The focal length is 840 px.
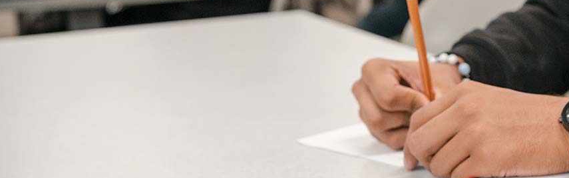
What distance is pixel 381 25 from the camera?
2801 mm

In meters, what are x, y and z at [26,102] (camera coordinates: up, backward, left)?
(-0.02, -1.04, 0.32)

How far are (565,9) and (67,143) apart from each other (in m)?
0.62

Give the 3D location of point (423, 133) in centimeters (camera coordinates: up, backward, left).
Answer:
(-4, -68, -11)

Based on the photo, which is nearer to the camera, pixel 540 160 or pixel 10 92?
pixel 540 160

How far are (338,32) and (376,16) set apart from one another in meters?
1.37

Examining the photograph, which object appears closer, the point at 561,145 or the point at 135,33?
the point at 561,145

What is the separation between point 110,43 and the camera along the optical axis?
1.44m

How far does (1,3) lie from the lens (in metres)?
2.26

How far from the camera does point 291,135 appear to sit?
2.85ft

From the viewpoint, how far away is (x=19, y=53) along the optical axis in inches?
53.6

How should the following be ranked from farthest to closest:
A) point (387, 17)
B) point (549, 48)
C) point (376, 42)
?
point (387, 17) → point (376, 42) → point (549, 48)

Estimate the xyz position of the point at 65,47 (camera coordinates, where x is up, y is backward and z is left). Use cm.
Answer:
(7, -141, 37)

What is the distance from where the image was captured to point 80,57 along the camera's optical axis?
1316 millimetres

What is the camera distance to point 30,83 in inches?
45.0

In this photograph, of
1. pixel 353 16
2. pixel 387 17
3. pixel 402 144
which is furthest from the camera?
pixel 353 16

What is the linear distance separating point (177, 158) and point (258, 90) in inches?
11.5

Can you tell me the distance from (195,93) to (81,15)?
1.55 meters

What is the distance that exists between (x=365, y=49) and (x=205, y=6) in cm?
160

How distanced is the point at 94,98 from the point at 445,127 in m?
0.53

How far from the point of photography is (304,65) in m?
1.21

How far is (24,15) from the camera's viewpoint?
3351mm

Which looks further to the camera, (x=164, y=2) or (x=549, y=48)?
(x=164, y=2)
